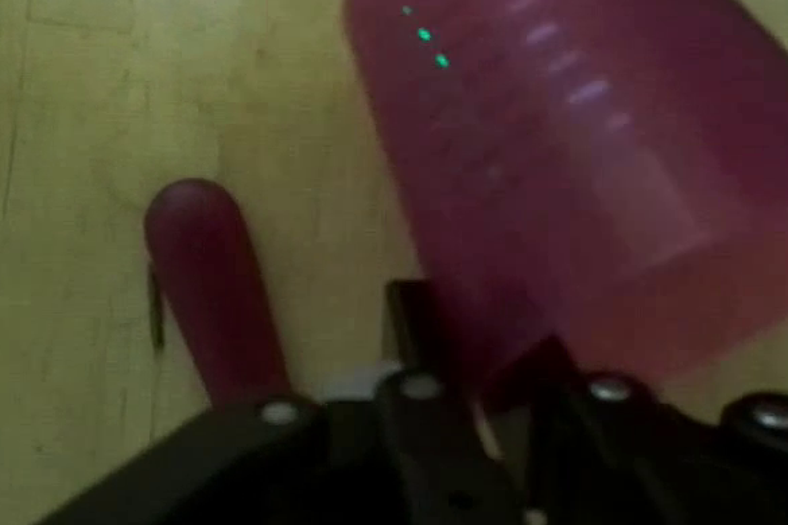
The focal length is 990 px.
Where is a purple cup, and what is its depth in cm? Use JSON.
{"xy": [590, 94], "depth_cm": 14.3}
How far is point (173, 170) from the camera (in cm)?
22.1
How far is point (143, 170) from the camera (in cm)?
22.1
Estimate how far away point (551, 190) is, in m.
0.143
